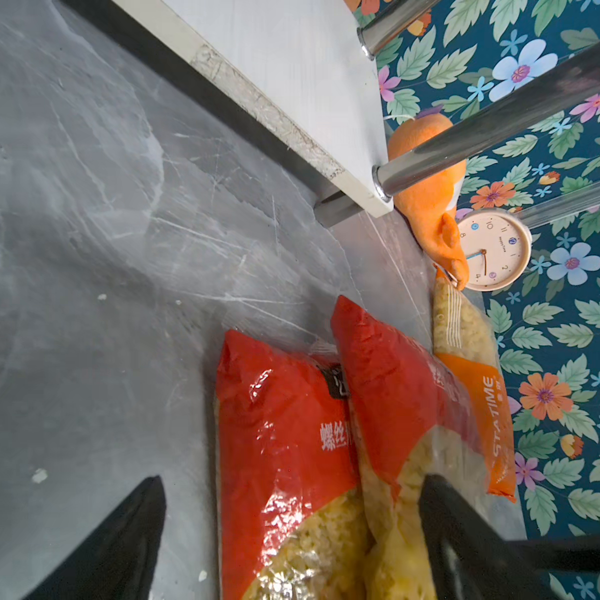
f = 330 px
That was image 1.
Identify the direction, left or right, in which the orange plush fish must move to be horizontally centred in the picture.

Left.

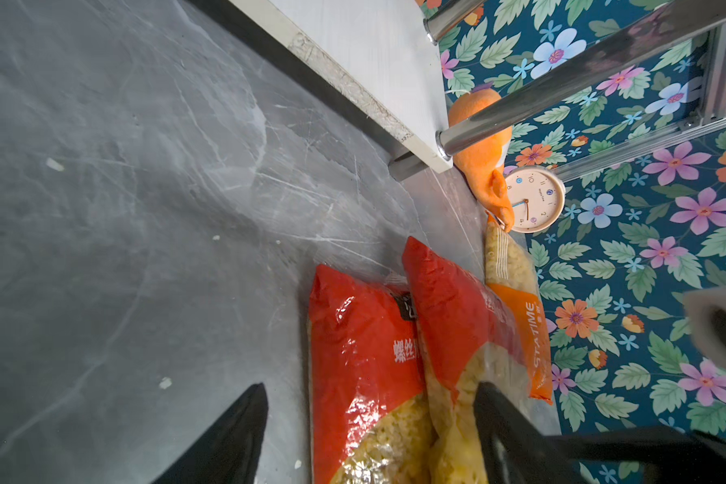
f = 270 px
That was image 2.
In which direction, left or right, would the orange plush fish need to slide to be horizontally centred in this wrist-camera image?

Left.

